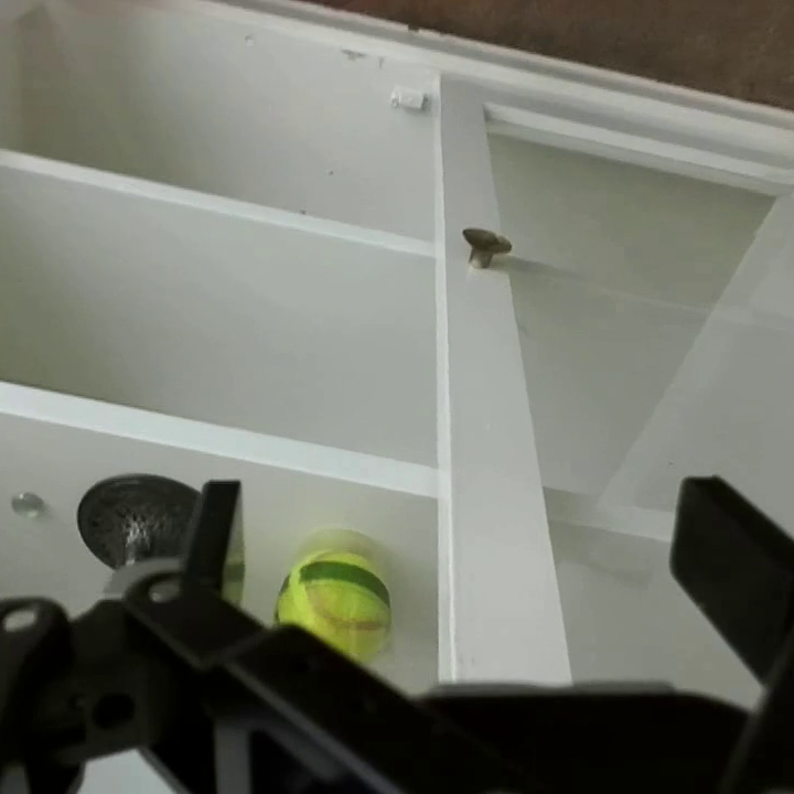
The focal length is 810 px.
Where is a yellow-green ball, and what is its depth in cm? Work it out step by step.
Position in the image: (335, 608)
Endpoints: (289, 574), (390, 622)
Size in the image = sqrt((390 - 289)^2 + (622 - 574)^2) = 112 px
Physical size: about 5.9 cm
Depth = focal length * physical size / size in the image = 810 * 5.9 / 112 = 42.7 cm
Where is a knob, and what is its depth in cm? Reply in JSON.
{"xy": [486, 246], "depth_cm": 58.4}
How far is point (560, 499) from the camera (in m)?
0.454
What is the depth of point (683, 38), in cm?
105.3
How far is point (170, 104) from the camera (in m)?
1.066
